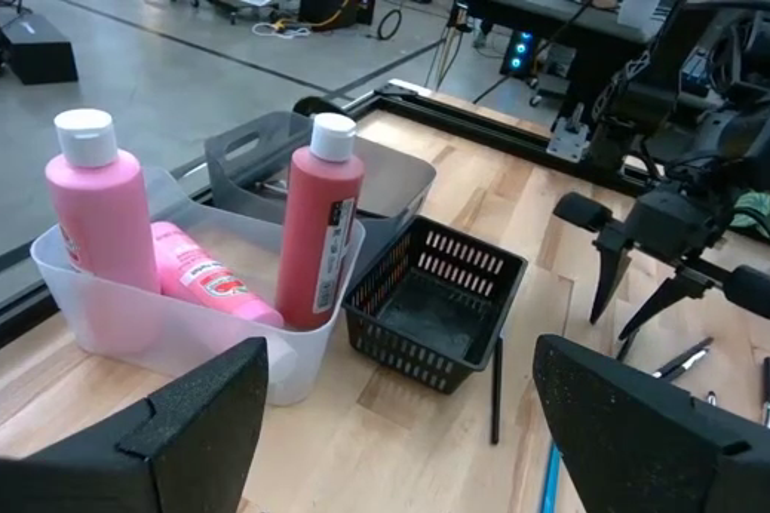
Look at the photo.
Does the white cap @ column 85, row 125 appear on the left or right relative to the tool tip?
left
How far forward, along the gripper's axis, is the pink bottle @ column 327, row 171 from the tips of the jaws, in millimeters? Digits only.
214
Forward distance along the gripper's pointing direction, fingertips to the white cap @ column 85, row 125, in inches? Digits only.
6.4
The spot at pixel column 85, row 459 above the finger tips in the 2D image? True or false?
False
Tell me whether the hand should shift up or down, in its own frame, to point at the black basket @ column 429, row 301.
down
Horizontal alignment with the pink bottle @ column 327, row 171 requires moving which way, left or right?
left
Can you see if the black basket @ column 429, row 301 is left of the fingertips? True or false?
False
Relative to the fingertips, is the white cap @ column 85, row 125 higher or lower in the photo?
Higher
